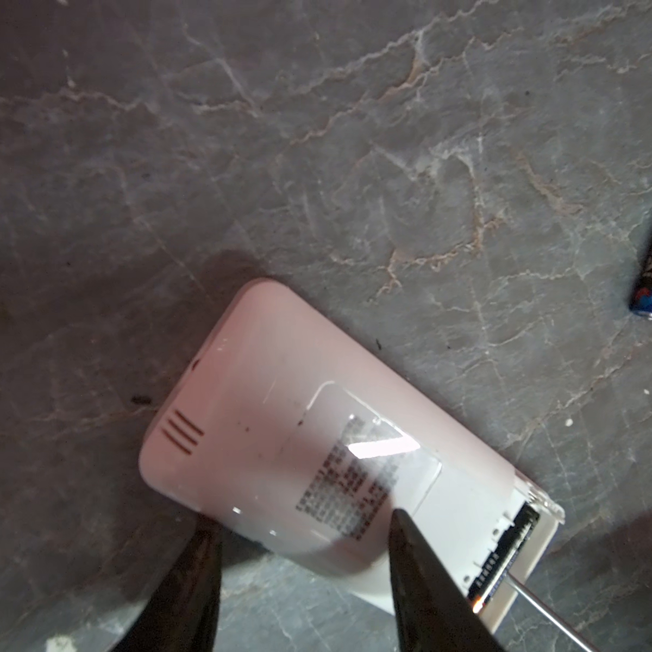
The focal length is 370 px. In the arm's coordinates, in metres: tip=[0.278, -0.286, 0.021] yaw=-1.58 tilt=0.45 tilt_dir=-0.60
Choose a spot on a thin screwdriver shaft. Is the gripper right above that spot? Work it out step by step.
Thin screwdriver shaft: pixel (539, 605)
Where the gripper would land: (302, 536)
Gap right in the image ≈ 0.095 m
Gap up in the image ≈ -0.052 m
Image right, in the arm's axes = (cos(yaw), sin(yaw)) = (cos(-1.58), sin(-1.58)) = (-0.009, -1.000)
Image up, in the arm's axes = (-sin(yaw), cos(yaw)) = (1.000, -0.009)
Move = gap right * image right + gap up * image up = 0.095 * (-0.009, -1.000) + (-0.052) * (1.000, -0.009) = (-0.053, -0.095) m
Target = tip + move = (0.278, -0.286) + (-0.053, -0.095) = (0.225, -0.381) m
Distance to move = sqrt((-0.053)^2 + (-0.095)^2) = 0.109 m
Lined up (within 0.02 m)? 0.109 >= 0.02, so no
